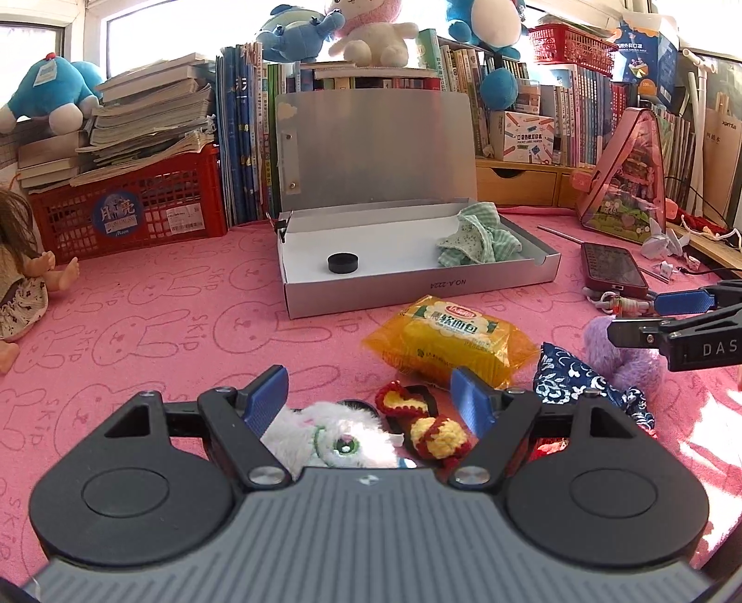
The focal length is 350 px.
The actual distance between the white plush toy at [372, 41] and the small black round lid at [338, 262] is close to 42.3 cm.
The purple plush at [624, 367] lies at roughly 19.6 cm from the camera.
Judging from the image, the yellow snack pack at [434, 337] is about 9.0 cm long.
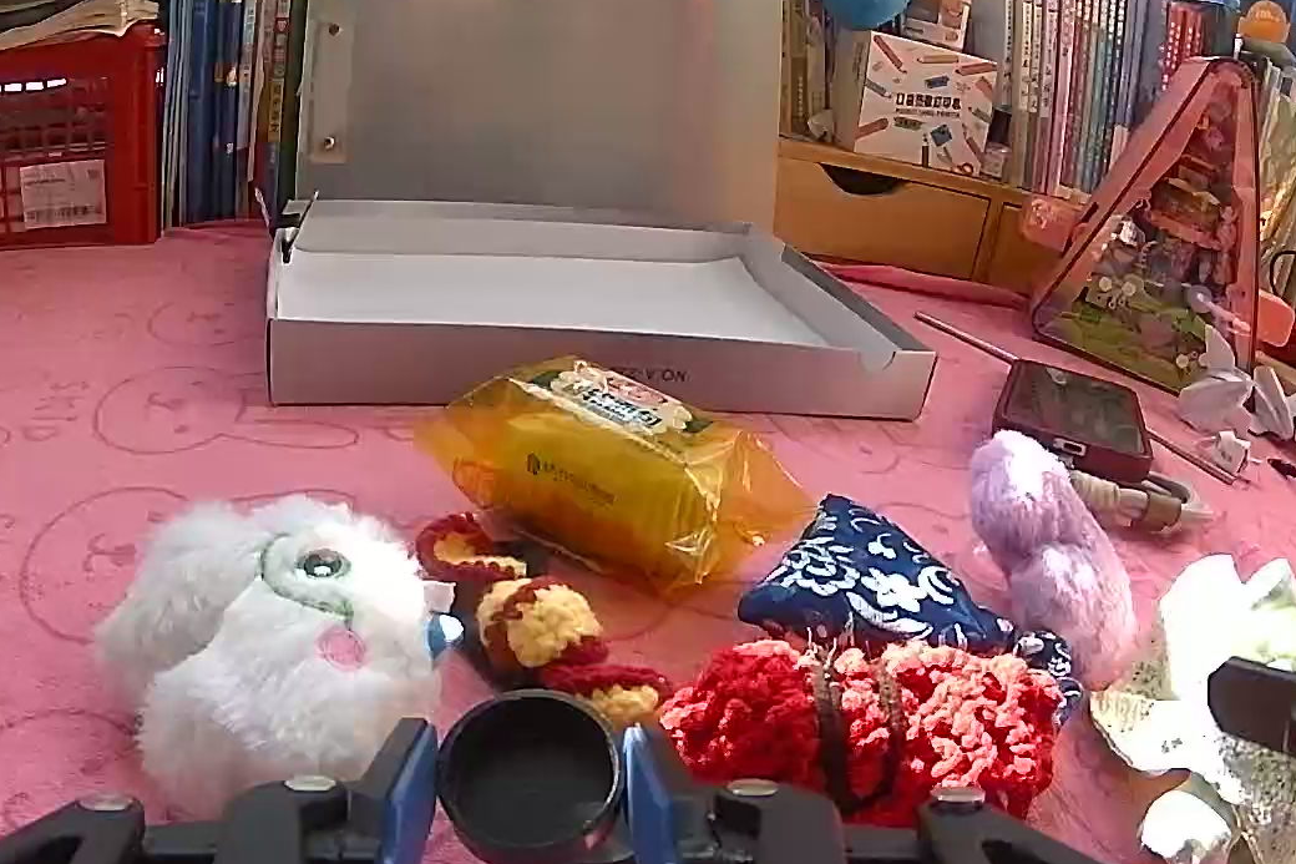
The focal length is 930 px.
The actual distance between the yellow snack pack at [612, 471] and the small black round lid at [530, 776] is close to 12.3 cm.
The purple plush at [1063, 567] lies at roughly 24.4 cm from the camera.
